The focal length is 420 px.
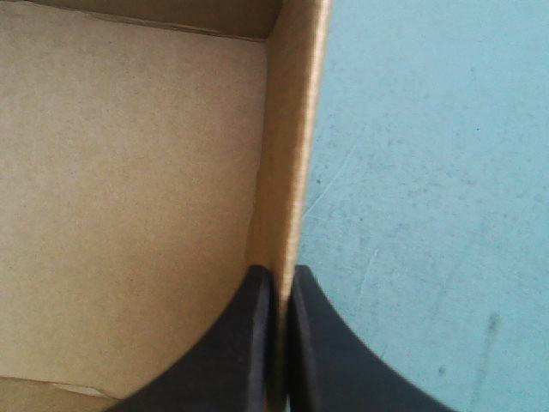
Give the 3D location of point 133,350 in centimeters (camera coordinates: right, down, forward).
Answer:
(-6.3, 7.4, 19.2)

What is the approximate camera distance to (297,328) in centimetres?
8.8

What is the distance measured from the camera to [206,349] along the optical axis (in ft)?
0.255

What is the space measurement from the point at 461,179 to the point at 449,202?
0.57 inches

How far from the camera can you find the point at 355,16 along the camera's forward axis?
0.775ft

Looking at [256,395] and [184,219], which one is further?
[184,219]

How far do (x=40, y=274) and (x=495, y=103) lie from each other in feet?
0.800

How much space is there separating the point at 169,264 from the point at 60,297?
50mm

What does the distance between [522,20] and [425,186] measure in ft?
0.376

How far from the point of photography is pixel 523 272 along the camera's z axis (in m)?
0.221

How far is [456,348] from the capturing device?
213 millimetres

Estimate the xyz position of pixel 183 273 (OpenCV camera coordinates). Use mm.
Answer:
(-41, 40, 192)

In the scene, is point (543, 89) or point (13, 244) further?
point (543, 89)

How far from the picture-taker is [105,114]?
19.1cm

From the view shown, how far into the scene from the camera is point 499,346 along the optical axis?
215 mm

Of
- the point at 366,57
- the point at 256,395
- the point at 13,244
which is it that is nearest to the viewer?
the point at 256,395

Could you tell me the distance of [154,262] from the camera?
192mm

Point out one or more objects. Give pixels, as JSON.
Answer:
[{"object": "wall", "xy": [287, 154]}]
